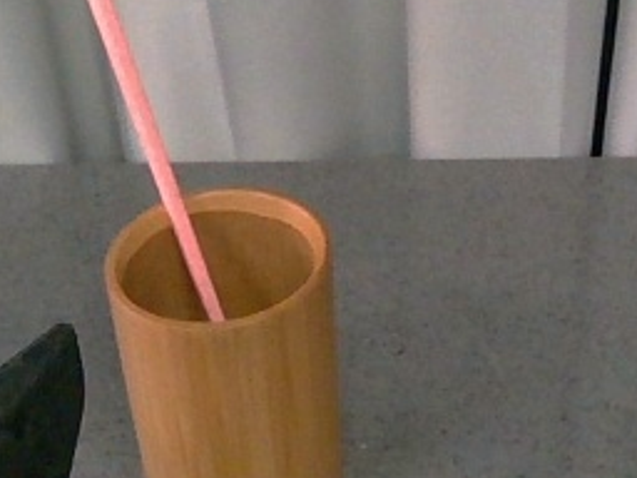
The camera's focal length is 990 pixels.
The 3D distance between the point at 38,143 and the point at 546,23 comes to 13.5 inches.
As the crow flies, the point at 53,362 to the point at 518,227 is 19.9 inches.
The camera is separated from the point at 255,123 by 25.3 inches.
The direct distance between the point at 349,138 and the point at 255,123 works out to 2.8 inches.
